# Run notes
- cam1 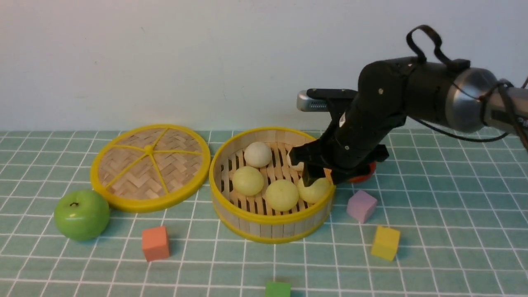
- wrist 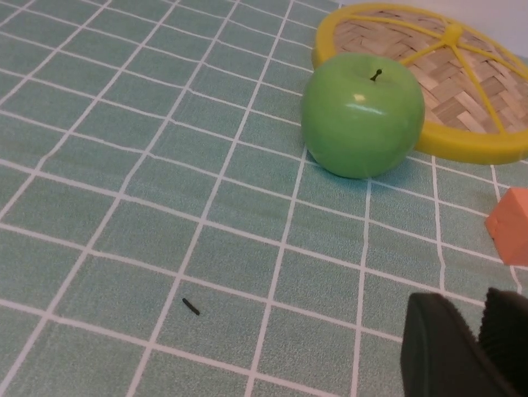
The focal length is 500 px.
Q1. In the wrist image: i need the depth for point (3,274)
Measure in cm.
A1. 23.6 centimetres

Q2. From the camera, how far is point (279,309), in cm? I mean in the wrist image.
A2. 25.4 centimetres

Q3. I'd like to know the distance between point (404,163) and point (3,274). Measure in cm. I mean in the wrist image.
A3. 26.3 centimetres

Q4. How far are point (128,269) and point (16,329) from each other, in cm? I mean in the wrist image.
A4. 5.5 centimetres

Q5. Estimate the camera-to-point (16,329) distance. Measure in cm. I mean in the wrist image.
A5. 21.9 centimetres

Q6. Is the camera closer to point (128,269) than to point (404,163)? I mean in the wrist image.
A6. Yes

